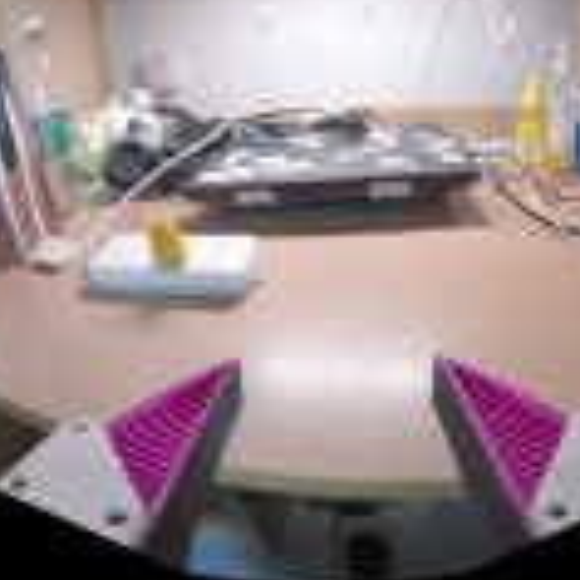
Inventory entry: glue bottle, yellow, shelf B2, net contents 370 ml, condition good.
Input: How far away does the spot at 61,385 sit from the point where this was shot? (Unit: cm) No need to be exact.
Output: 31
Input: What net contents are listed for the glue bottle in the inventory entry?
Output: 370 ml
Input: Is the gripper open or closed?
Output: The gripper is open.
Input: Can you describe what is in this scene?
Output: A desk with a light wood-coloured top stands against a pale wall, with a closed laptop covered in stickers towards the back. A power strip with something plugged into it sits on the left, and bottles, cables and other items are around the edges. The two fingers of a gripper reach in from the bottom of the view.
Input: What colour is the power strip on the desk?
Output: White
